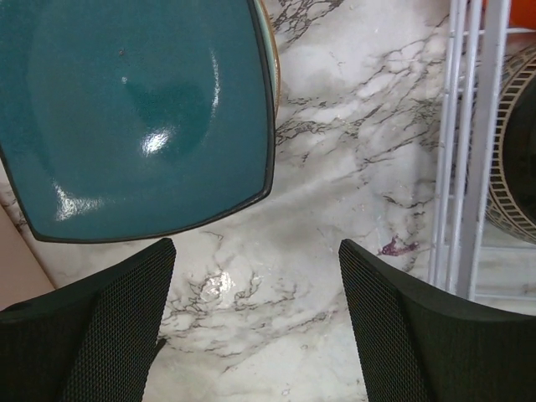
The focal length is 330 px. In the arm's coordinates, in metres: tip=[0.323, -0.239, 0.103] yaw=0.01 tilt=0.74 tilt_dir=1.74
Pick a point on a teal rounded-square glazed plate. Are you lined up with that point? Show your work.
Teal rounded-square glazed plate: at (136, 102)
Going straight down, the gripper lands at: (278, 213)
Offset right in the picture ~ -0.081 m
Offset up in the picture ~ 0.073 m
Picture right, in the arm's axes = (cos(yaw), sin(yaw)) = (cos(0.01), sin(0.01)) = (1.000, 0.010)
Picture up, in the arm's axes = (-sin(yaw), cos(yaw)) = (-0.010, 1.000)
Move = offset right * picture right + offset up * picture up = -0.081 * (1.000, 0.010) + 0.073 * (-0.010, 1.000) = (-0.082, 0.072) m
Target = tip + move = (0.323, -0.239) + (-0.082, 0.072) = (0.241, -0.167) m
Length of the move = sqrt((-0.082)**2 + 0.072**2) = 0.109 m
Lined up (within 0.02 m)? 0.109 >= 0.02, so no
